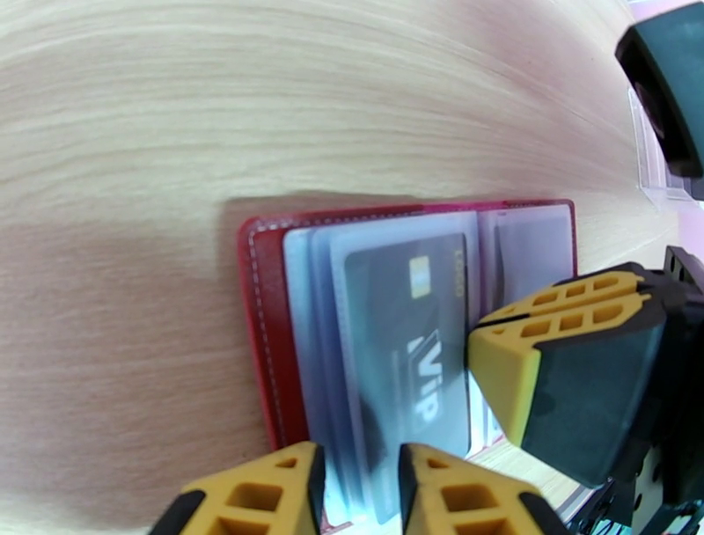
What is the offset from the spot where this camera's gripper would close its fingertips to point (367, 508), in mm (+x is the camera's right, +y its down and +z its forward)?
(1, 27, 12)

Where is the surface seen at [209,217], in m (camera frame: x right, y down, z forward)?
(-0.036, -0.014, 0.085)

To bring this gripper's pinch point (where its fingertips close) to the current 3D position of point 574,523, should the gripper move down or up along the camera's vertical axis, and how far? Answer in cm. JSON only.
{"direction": "down", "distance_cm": 19.4}

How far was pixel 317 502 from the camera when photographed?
0.083m

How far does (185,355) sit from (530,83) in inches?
7.26

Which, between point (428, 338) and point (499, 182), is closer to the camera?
point (428, 338)

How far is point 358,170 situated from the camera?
0.344ft

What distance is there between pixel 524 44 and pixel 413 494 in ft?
0.653

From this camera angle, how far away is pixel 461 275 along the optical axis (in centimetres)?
11.7

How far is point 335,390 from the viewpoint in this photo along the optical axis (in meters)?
0.094

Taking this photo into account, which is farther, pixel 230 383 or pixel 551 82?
pixel 551 82

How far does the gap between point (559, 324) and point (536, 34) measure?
0.547ft

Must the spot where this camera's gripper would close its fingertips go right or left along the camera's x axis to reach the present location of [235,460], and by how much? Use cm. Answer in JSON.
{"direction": "left", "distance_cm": 3.7}

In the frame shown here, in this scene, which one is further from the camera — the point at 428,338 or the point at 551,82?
the point at 551,82

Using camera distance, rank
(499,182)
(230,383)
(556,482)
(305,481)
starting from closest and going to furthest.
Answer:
(305,481)
(230,383)
(499,182)
(556,482)

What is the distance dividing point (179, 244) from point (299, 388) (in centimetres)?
4.7

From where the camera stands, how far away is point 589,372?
7.8 centimetres

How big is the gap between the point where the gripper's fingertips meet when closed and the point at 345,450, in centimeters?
0.9

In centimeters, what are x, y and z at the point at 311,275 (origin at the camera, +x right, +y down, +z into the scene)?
(-1.1, 0.0, 9.0)

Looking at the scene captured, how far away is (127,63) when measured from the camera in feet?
0.224

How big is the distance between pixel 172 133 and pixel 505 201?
0.122 meters

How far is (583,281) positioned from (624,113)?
0.783 ft

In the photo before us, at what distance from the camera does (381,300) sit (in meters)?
0.098

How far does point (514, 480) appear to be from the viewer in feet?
0.219

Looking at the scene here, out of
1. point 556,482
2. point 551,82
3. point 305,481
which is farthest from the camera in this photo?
point 556,482

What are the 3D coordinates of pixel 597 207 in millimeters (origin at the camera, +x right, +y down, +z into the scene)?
(149, -42, 189)

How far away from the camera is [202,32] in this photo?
0.254 feet
